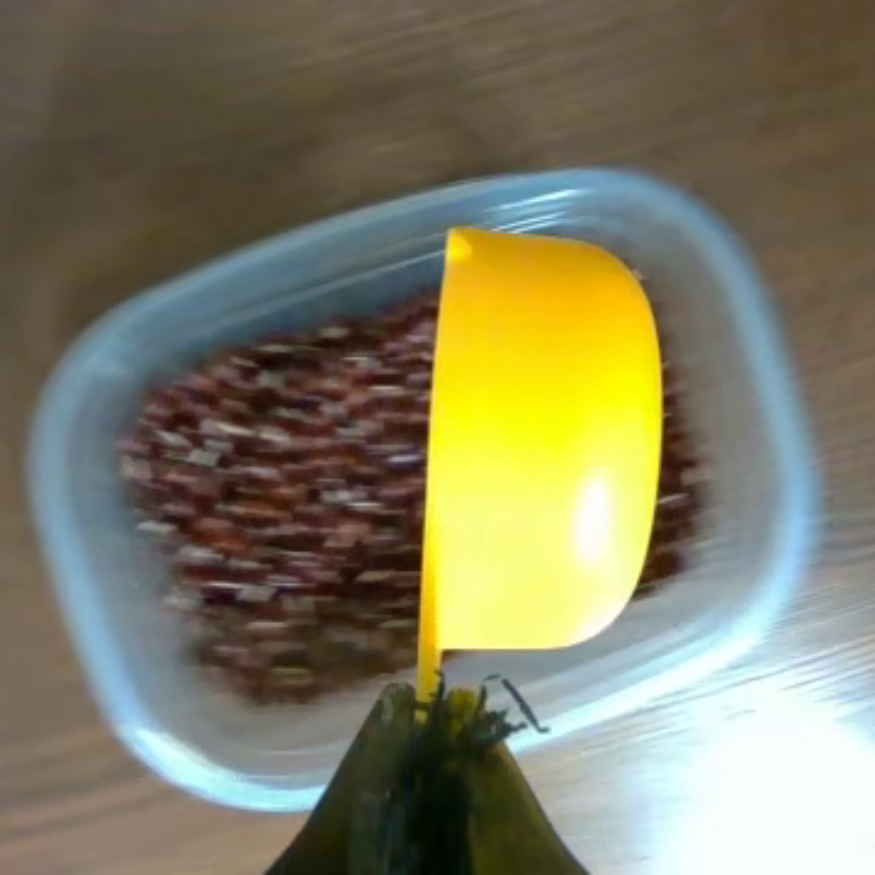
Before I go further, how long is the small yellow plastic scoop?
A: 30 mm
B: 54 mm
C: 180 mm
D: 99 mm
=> B
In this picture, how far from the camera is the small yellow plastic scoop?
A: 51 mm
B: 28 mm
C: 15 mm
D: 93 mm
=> D
